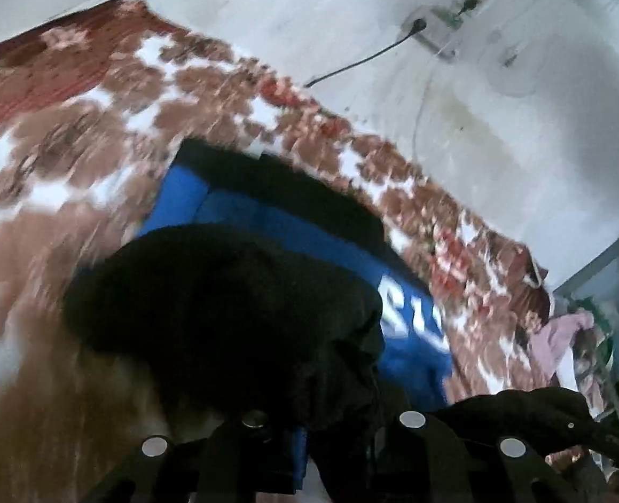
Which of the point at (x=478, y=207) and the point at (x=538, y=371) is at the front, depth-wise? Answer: The nearer one is the point at (x=538, y=371).
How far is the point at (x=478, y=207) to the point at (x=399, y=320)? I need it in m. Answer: ~0.773 m
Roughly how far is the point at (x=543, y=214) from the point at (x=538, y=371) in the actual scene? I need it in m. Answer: Roughly 0.594 m.
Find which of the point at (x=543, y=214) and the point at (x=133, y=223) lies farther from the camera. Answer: Probably the point at (x=543, y=214).
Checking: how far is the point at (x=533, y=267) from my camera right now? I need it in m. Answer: Close to 1.065 m.
